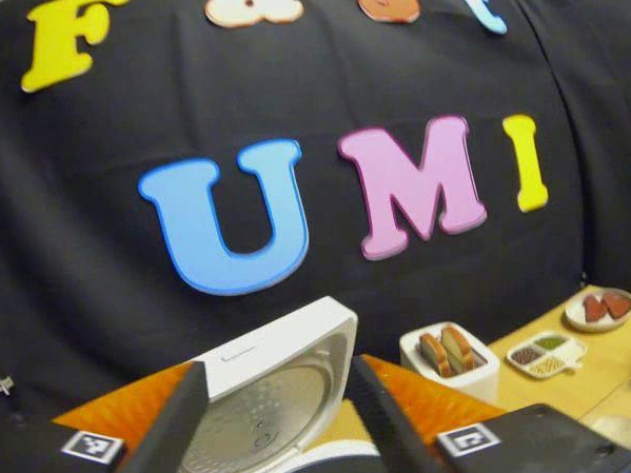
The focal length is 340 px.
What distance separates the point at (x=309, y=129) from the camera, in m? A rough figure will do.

0.67 meters

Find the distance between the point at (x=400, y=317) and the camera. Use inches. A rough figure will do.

29 inches

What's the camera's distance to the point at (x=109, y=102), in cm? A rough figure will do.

55 centimeters

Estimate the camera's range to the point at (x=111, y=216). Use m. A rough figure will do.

0.57 meters

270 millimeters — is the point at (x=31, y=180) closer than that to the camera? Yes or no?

no

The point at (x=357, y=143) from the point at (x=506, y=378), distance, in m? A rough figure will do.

0.65 meters

